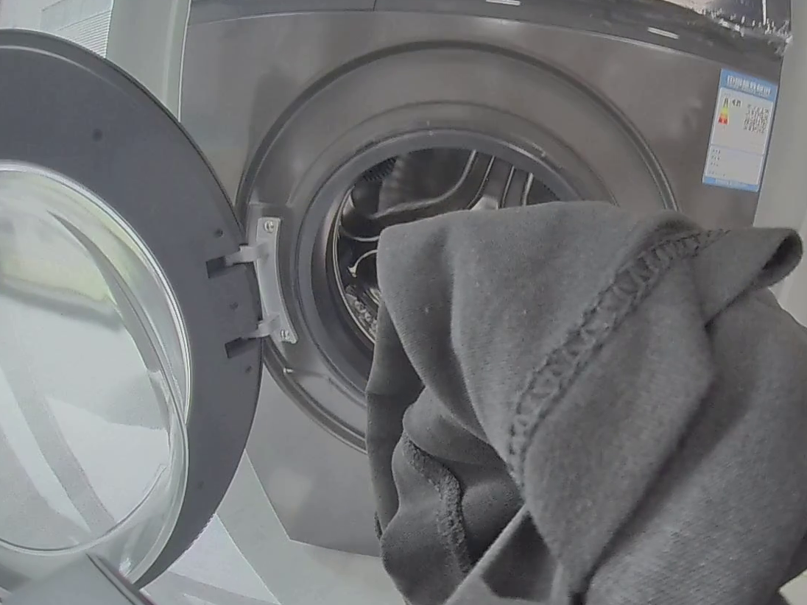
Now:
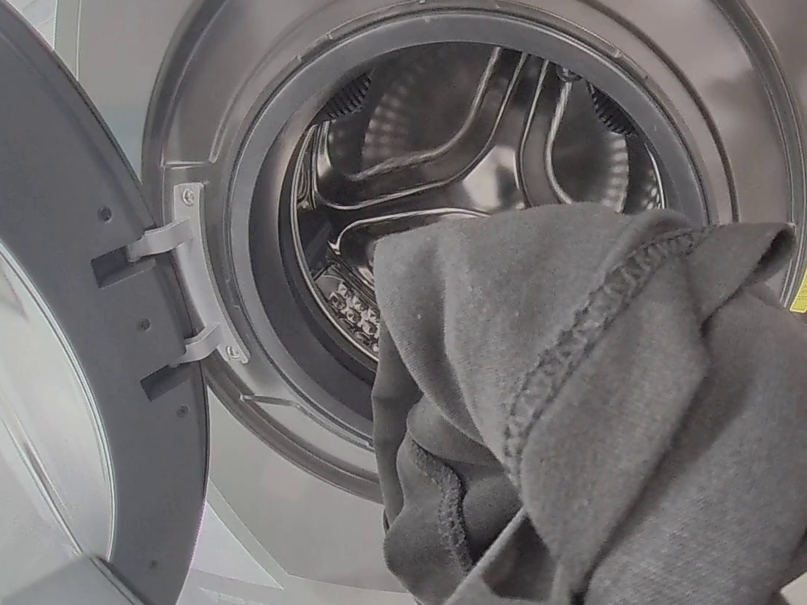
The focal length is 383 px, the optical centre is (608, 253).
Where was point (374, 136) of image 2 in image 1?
[388, 185]
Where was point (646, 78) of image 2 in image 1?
[563, 168]
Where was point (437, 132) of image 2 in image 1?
[438, 185]
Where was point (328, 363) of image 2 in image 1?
[352, 350]
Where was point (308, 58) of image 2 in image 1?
[360, 150]
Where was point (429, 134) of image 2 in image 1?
[432, 186]
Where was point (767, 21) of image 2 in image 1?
[644, 127]
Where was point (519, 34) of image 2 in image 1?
[486, 143]
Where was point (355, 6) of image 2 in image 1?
[389, 122]
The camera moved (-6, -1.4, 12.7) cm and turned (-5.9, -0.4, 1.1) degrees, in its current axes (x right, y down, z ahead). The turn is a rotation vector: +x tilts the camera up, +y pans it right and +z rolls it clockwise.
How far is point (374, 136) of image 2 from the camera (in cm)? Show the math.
In image 1: (388, 185)
Lens distortion: too large to triangulate
Depth ≈ 44.0 cm
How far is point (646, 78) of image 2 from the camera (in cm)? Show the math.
In image 1: (563, 168)
Lens distortion: too large to triangulate
Depth ≈ 19.6 cm
